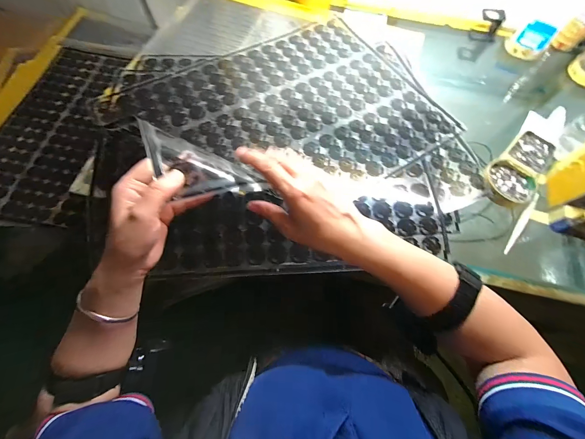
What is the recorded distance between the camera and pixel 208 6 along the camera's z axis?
62.3 centimetres

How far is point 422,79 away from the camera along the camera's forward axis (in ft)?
2.554

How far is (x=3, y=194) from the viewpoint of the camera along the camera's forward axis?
25.24 inches

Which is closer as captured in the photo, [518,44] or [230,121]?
[230,121]

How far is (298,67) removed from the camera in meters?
0.537

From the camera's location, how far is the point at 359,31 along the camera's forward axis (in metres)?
0.596

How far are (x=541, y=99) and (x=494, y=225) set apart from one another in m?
0.522

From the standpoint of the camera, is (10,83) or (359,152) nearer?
(359,152)

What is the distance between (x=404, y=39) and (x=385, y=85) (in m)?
0.164

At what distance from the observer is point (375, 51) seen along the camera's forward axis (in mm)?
564

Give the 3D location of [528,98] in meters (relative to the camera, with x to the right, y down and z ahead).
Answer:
(0.748, -0.383, 0.826)

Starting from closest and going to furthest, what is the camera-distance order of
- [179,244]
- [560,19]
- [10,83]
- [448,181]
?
[179,244], [448,181], [560,19], [10,83]

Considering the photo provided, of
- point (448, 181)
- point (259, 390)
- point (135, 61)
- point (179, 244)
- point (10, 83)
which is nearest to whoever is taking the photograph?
point (259, 390)

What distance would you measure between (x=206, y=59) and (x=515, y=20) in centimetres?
69.2

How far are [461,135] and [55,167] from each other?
0.931 metres

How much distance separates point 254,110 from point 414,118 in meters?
0.298

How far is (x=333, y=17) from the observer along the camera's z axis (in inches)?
23.93

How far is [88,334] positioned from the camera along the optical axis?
265 mm

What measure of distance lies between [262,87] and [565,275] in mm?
789

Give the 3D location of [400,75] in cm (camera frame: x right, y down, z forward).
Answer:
(22.3, -29.5, 53.5)

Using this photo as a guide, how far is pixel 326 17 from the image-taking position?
608 mm

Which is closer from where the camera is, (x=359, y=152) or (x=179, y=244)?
(x=179, y=244)

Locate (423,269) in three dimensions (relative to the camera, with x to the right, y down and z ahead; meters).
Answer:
(0.129, 0.049, 0.257)
